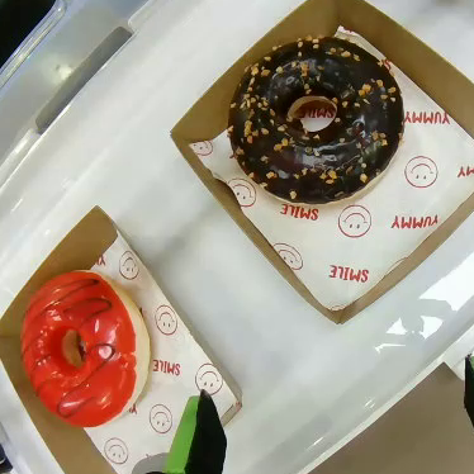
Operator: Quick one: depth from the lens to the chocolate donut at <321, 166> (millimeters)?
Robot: about 215 mm
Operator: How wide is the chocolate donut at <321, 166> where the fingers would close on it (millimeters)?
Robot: about 87 mm
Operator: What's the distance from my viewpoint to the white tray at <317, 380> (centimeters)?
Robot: about 23.4 cm
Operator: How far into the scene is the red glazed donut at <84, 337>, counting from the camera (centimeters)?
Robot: about 23.6 cm
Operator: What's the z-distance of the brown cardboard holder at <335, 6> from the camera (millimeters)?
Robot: about 239 mm
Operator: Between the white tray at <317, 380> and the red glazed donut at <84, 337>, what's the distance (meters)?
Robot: about 0.132 m
